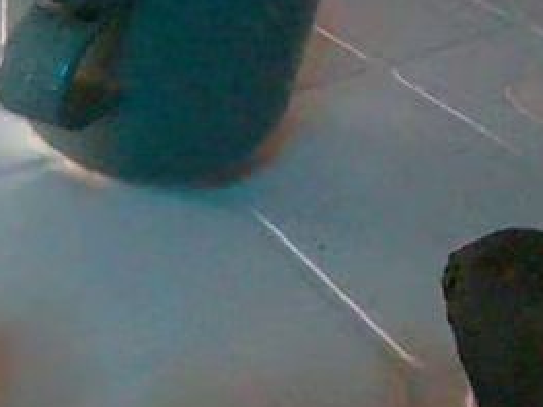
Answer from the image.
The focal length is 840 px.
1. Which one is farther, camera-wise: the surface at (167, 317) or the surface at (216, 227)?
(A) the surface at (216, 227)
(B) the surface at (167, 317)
(A) the surface at (216, 227)
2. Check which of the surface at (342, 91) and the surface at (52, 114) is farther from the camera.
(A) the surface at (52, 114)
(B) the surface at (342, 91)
(B) the surface at (342, 91)
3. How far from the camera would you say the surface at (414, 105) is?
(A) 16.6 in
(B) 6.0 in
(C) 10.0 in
(C) 10.0 in
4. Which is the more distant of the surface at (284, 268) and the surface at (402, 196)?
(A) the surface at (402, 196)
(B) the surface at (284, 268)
(A) the surface at (402, 196)
